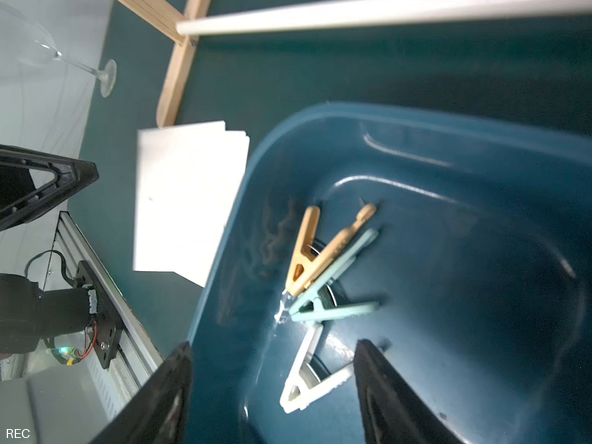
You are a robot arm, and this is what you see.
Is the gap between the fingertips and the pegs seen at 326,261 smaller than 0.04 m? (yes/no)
no
